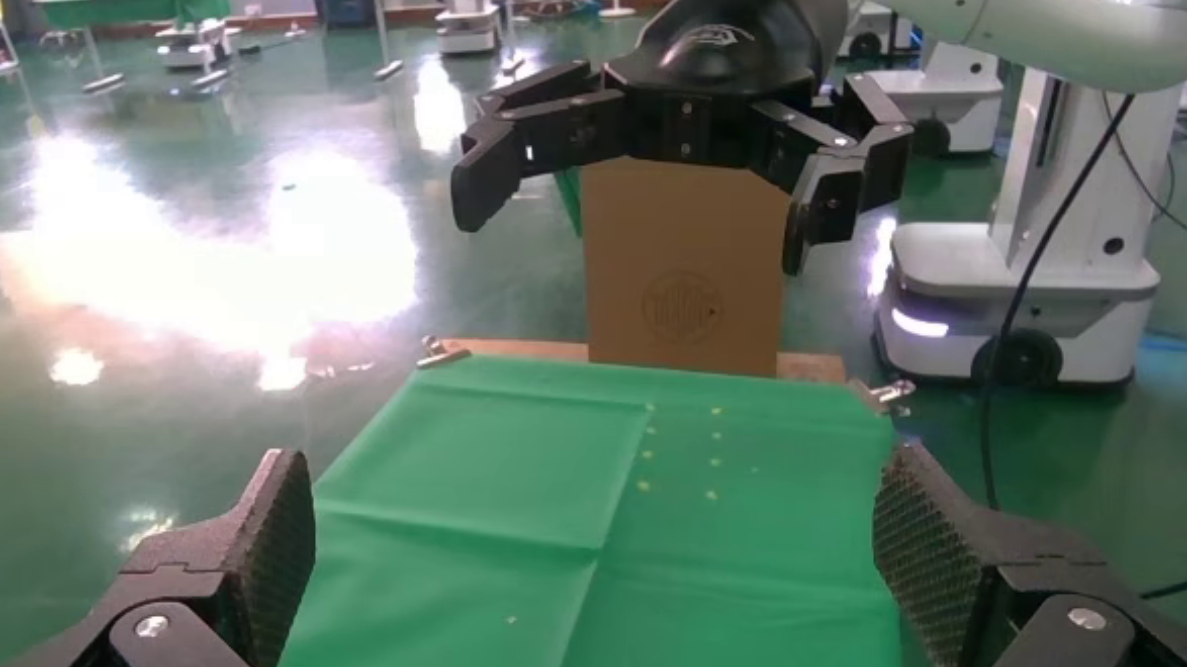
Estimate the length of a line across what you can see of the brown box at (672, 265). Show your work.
Real size ≈ 35.6 cm
Edges: (586, 258), (781, 274)
Size in pixels = √((781 - 586)² + (274 - 258)²) = 196 px
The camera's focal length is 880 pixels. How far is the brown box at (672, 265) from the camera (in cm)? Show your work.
Distance from the camera = focal length · real size / size in pixels = 880 · 35.6 / 196 = 159.8 cm
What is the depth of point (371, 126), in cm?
446.3
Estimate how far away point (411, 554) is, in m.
0.826
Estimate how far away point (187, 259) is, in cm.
313.6
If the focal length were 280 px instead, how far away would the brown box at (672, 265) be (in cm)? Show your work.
Distance from the camera = focal length · real size / size in pixels = 280 · 35.6 / 196 = 50.9 cm
